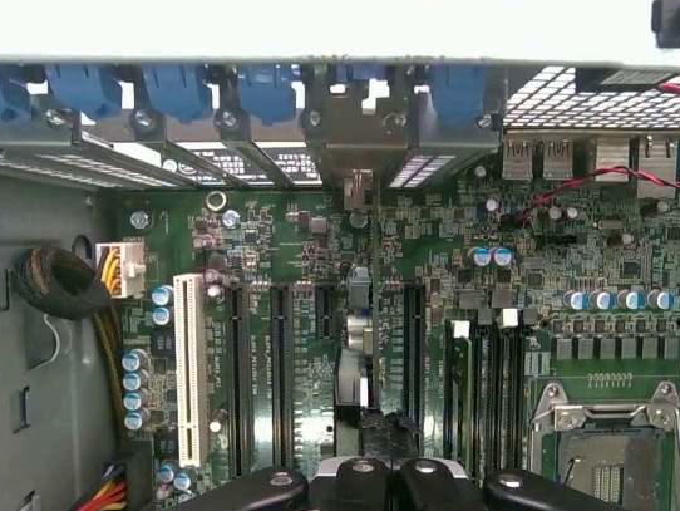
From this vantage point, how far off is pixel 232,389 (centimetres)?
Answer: 23.1 centimeters
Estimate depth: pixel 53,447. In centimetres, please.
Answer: 19.1 centimeters
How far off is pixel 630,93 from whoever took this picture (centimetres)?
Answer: 14.5 centimeters
